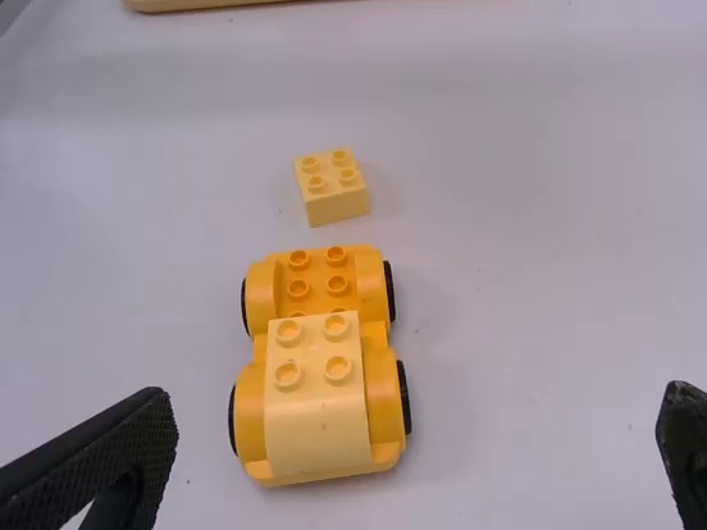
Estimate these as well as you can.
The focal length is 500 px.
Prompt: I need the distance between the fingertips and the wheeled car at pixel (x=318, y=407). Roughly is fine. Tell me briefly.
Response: Close to 7 centimeters.

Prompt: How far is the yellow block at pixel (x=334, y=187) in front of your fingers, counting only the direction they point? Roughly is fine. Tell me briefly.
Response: Something like 17 centimeters.

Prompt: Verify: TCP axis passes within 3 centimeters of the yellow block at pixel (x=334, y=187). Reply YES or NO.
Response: NO

